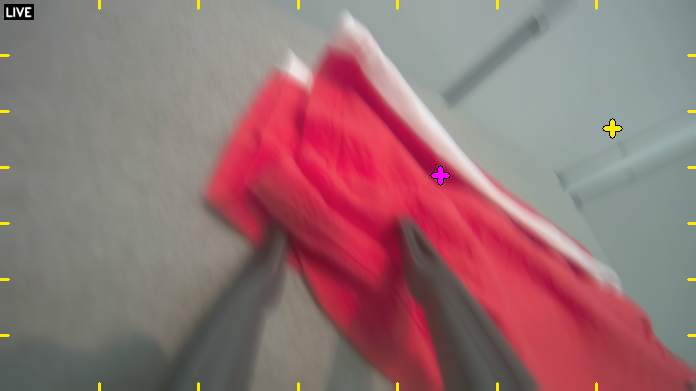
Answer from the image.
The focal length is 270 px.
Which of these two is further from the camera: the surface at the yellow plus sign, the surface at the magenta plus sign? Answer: the surface at the yellow plus sign
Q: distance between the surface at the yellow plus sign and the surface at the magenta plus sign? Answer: 124.9 centimeters
